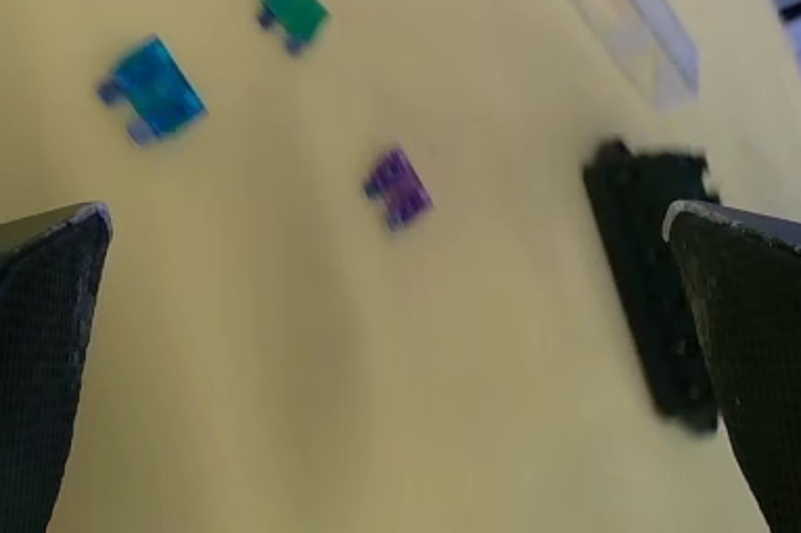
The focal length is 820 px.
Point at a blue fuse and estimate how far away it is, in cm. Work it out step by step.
Location: (149, 80)
Edge pixels: (123, 58), (174, 132)
Apparent size = √((174 − 123)² + (132 − 58)²) = 90 px
Real size ≈ 1.8 cm
Depth = focal length × real size / apparent size = 820 × 1.8 / 90 = 16.4 cm
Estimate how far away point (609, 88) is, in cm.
34.9
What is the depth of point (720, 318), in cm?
8.8
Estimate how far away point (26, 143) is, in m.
0.15
